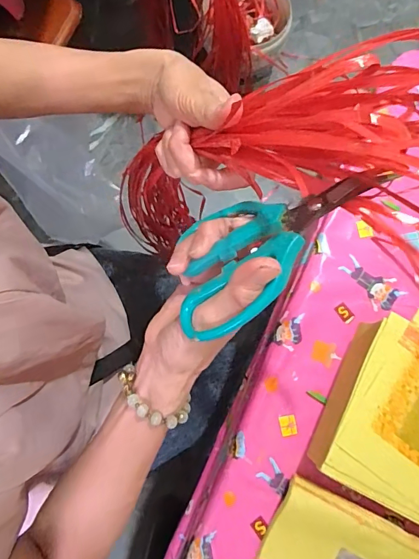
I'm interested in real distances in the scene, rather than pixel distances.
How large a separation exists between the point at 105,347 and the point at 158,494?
748 millimetres

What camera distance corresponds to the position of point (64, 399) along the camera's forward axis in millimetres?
388

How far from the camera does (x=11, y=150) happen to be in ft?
2.25

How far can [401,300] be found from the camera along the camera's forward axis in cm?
49.7

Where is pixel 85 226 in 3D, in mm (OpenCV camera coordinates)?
(-266, -121, 869)

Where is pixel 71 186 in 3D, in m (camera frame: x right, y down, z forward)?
(-0.277, -0.192, 0.804)

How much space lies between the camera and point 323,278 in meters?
0.49

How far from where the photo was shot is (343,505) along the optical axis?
17.99 inches

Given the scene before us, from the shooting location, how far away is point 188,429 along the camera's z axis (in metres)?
0.65

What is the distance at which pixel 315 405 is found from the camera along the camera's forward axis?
0.48 metres

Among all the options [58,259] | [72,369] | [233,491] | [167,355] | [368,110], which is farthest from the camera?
[58,259]

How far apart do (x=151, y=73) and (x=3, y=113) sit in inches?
6.25

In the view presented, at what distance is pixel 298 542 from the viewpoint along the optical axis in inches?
18.10

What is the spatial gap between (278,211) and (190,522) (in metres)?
0.40

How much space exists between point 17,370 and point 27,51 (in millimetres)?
264

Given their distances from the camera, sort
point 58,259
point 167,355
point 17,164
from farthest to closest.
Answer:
1. point 17,164
2. point 58,259
3. point 167,355

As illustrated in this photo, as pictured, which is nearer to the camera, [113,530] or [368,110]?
[368,110]

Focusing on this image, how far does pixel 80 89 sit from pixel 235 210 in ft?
0.62

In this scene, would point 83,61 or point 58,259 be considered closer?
point 83,61

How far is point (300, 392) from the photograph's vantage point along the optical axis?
48.2 centimetres

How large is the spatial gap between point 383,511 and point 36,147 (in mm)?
732

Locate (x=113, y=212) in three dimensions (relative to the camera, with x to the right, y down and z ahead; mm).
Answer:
(-211, -152, 880)

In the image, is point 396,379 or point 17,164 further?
point 17,164
